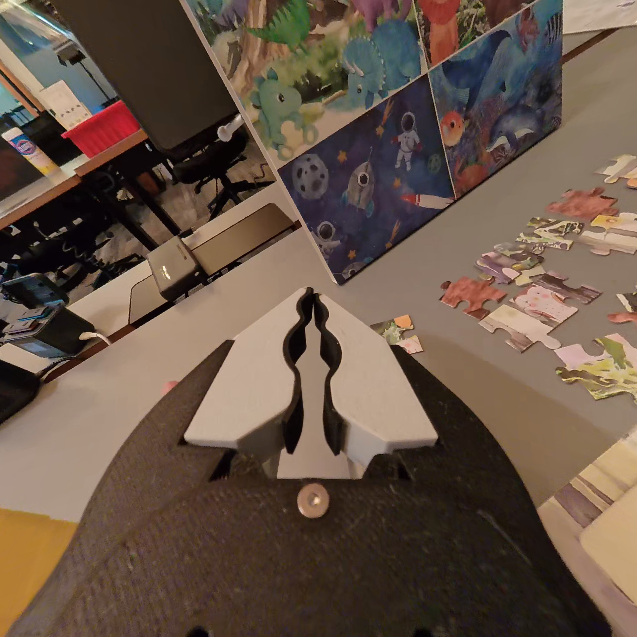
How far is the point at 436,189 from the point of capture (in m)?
0.257

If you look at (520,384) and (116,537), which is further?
(520,384)

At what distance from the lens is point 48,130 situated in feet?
7.048

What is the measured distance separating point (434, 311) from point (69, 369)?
419 mm

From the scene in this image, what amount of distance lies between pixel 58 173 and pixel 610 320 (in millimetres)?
2202

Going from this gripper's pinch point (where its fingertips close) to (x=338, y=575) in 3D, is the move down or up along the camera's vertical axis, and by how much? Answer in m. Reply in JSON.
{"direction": "down", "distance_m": 0.054}

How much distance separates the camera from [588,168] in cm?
23.8

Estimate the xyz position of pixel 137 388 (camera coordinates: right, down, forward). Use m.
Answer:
(-0.181, 0.070, 0.267)

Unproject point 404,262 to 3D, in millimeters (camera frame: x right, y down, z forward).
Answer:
(80, -51, 246)

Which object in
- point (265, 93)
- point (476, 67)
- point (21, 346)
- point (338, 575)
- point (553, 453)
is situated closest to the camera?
point (338, 575)

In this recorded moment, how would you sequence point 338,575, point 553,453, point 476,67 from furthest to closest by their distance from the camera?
1. point 476,67
2. point 553,453
3. point 338,575

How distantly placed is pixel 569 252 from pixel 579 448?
141 mm

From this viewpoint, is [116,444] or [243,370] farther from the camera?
[116,444]

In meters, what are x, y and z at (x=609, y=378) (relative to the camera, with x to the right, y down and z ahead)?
(0.156, 0.032, 0.143)

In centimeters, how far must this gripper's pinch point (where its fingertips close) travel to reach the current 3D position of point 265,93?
14.5

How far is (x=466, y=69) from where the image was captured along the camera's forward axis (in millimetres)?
227

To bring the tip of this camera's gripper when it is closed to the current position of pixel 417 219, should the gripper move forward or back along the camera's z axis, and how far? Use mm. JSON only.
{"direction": "forward", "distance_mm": 109}

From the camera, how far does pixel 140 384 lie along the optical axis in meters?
0.270

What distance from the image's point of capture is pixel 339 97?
7.80 inches

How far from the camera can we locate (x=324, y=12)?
177mm

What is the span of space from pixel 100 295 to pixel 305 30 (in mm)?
456

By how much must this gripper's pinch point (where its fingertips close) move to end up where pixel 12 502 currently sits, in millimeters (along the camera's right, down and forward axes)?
(-265, 174, 79)

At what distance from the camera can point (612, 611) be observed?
0.100 metres

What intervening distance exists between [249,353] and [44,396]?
38.1 centimetres

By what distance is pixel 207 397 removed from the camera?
0.246 feet

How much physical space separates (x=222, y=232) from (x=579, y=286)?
42.3cm

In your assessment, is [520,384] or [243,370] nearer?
[243,370]
